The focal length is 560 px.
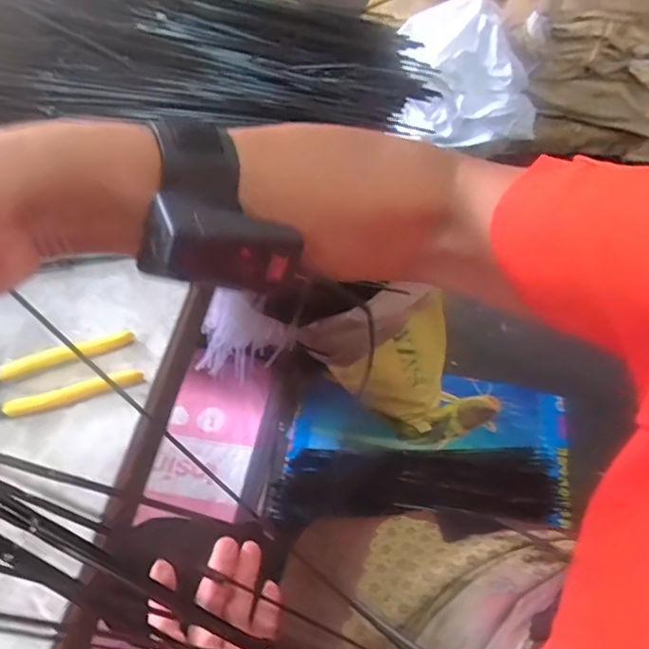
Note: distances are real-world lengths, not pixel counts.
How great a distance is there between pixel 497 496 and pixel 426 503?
14.3 centimetres

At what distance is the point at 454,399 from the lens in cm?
131.0

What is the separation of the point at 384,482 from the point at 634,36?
1389mm

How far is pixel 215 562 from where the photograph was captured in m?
0.362

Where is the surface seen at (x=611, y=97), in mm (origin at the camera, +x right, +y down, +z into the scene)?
(826, -648, 1706)

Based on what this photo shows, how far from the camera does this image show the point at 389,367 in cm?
111.9

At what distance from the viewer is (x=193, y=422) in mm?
1260

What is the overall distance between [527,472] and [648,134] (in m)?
1.209

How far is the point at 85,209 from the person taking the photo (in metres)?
0.233

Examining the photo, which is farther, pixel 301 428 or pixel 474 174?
pixel 301 428

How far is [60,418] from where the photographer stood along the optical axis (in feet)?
1.355

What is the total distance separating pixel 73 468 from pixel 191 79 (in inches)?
15.46

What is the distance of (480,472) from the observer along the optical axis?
3.788ft

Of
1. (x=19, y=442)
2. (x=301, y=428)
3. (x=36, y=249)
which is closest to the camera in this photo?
(x=36, y=249)

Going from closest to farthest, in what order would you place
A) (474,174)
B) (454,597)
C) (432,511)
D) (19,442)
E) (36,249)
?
(36,249), (474,174), (19,442), (454,597), (432,511)

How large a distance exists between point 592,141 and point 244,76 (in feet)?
5.102

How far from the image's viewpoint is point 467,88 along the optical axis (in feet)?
5.157

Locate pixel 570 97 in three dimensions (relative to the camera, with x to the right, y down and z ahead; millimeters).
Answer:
(713, -656, 1717)

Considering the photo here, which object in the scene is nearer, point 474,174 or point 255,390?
point 474,174

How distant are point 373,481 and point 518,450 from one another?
343mm

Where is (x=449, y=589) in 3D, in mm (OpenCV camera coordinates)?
(106, 227, 469)

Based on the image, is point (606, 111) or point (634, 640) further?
point (606, 111)

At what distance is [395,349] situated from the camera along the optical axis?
1.099 m
